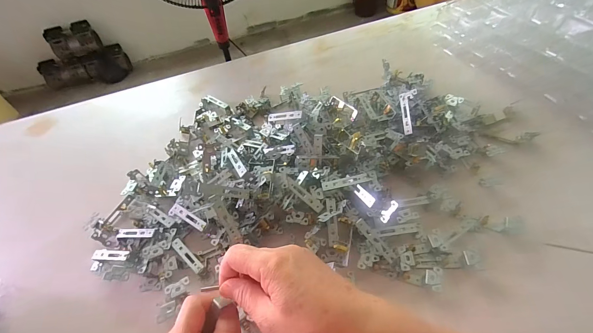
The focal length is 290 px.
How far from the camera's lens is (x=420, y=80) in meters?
0.626

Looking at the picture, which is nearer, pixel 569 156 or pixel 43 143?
pixel 569 156

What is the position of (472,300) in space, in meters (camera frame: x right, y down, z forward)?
(0.231, 0.176, 0.375)

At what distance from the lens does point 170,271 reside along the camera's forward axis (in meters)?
0.410

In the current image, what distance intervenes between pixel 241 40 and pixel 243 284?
268.7 centimetres

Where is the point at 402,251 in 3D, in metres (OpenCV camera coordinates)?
(0.145, 0.117, 0.390)

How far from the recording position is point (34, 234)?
48.8cm

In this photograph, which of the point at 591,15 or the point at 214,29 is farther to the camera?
the point at 214,29

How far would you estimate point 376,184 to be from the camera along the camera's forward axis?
0.439 m

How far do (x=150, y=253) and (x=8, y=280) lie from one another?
0.226 metres

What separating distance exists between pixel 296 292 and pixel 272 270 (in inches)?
1.05

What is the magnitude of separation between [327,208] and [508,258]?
0.262 m

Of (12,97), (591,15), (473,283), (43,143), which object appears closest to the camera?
(473,283)

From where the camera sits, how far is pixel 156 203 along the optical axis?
479 millimetres

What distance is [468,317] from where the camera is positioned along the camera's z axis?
360 millimetres

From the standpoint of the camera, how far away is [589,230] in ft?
1.374

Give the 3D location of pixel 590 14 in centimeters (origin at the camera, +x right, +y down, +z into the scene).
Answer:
(45.4, -23.4, 44.0)

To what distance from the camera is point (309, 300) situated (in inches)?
8.68

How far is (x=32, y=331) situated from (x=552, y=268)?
0.764 m

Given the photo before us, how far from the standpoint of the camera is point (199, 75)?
740 millimetres

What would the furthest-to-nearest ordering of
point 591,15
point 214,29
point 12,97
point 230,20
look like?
1. point 230,20
2. point 12,97
3. point 214,29
4. point 591,15

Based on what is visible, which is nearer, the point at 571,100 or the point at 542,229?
the point at 542,229

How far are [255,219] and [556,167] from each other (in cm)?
51.7
